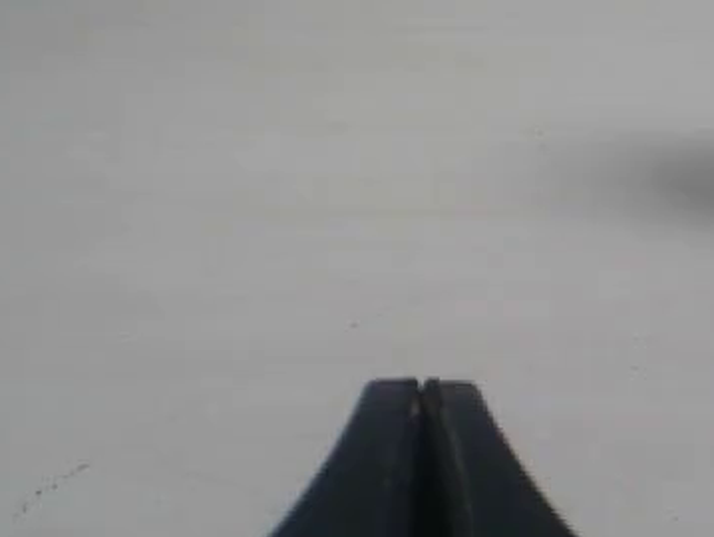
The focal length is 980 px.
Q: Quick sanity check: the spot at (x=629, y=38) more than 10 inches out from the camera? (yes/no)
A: yes
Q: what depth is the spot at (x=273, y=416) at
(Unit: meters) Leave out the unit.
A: 0.348
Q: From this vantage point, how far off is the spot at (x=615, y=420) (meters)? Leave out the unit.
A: 0.341
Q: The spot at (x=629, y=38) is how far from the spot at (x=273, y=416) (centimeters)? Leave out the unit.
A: 34.3
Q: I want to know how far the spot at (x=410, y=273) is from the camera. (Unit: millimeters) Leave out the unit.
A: 404
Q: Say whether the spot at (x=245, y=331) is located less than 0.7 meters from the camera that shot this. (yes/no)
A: yes
